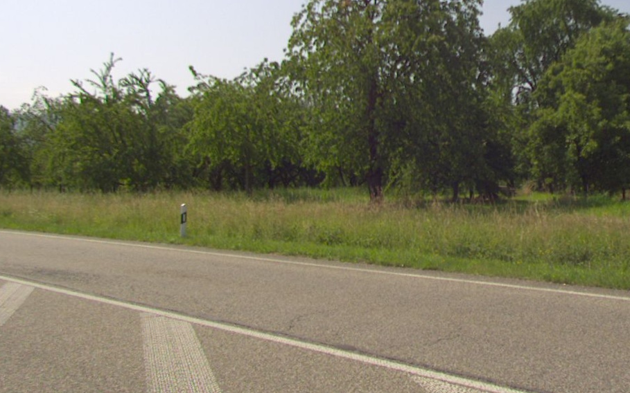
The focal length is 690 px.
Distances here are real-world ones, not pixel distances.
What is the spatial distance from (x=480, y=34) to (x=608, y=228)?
13224 mm

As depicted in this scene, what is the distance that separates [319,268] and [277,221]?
7.04 m

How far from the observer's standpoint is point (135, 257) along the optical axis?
14656 mm

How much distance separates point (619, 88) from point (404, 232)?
1756 centimetres

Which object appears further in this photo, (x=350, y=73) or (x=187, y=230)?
(x=350, y=73)

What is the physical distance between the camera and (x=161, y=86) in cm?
4017

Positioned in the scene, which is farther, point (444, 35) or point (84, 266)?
point (444, 35)

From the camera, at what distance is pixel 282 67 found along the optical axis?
23660 millimetres

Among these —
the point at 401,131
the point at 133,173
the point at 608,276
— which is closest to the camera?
the point at 608,276

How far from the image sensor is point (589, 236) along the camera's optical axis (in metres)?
12.3

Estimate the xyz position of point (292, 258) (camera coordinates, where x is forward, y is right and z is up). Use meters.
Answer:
(13.82, -0.40, -1.18)

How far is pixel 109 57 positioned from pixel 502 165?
71.3 ft

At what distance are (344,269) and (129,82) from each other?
31.0 metres

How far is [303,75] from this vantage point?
23950 millimetres

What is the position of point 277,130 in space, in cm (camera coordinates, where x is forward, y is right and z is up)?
(3290, -168, 304)

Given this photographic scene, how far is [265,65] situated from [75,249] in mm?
10691

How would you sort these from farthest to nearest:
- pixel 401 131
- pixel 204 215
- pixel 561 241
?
pixel 401 131, pixel 204 215, pixel 561 241

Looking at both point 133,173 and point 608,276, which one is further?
point 133,173

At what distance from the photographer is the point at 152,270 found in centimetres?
1223

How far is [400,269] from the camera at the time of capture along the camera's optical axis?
38.3 ft

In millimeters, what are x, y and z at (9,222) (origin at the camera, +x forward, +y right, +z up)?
(27922, -11314, -919)

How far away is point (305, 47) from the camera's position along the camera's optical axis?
69.2 feet

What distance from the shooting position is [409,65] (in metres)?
22.0
